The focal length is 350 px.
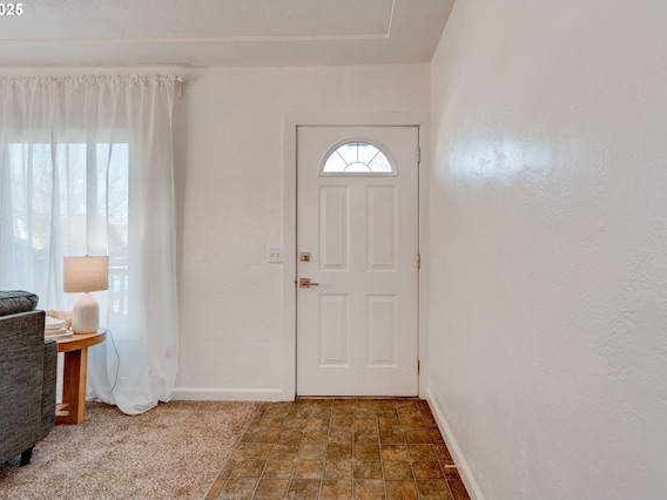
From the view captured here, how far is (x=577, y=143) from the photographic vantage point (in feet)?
2.72

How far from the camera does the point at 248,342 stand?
8.84 ft

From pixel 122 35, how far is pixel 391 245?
7.58ft

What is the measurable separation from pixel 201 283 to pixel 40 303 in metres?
1.15

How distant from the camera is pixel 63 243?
267cm

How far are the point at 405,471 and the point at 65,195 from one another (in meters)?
2.94

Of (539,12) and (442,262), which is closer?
(539,12)

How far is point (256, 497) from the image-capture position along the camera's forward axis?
5.35 feet

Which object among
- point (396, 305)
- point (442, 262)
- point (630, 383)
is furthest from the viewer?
point (396, 305)

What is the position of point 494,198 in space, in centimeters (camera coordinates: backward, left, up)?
(-135, -63, 20)

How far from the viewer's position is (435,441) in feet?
6.71

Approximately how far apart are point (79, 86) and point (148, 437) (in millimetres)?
2529

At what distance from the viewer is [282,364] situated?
2.66 metres

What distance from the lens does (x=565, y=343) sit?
88 cm

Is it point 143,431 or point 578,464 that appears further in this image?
point 143,431

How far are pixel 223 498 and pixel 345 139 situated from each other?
7.52ft

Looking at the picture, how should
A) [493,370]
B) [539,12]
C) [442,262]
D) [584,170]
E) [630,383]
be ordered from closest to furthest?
[630,383] → [584,170] → [539,12] → [493,370] → [442,262]

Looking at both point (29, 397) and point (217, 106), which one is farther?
point (217, 106)

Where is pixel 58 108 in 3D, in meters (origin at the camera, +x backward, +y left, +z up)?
(-2.67, 2.03, 1.05)

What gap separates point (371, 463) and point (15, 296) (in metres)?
2.02

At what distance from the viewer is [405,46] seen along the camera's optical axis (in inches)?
93.4

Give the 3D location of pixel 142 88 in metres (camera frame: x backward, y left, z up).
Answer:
(-2.63, 1.40, 1.19)

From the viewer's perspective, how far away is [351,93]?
264 cm
